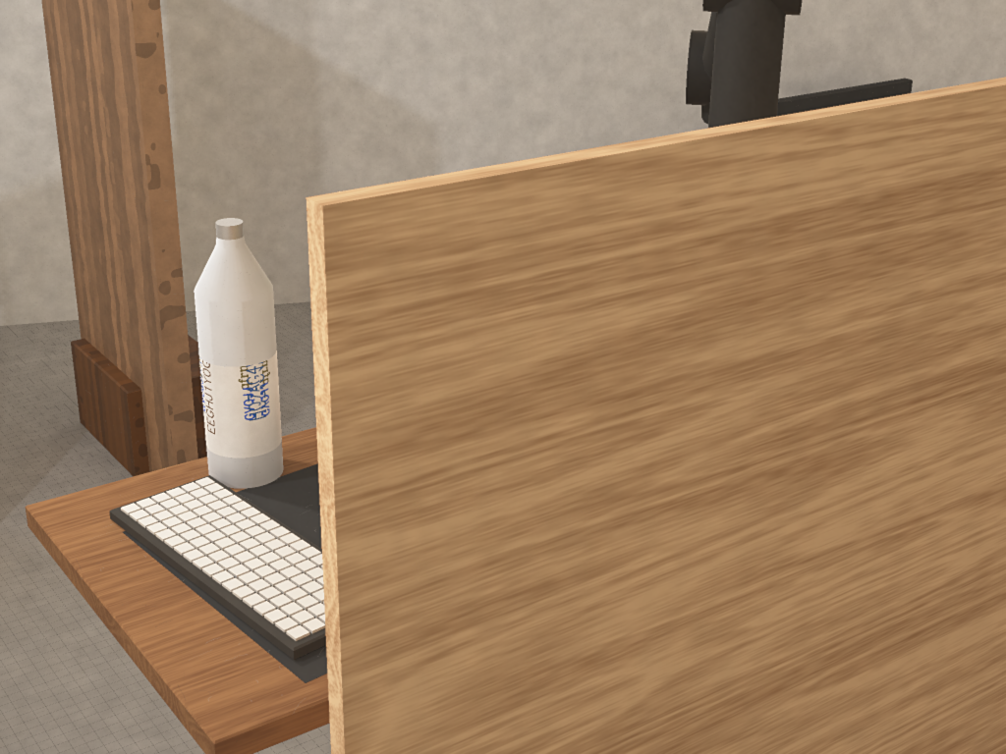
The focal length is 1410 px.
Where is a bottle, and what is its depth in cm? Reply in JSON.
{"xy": [239, 363], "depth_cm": 158.1}
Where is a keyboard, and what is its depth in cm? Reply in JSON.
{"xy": [237, 559], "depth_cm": 146.8}
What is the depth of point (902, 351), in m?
1.17
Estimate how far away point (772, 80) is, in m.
1.60
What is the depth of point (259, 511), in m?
1.56
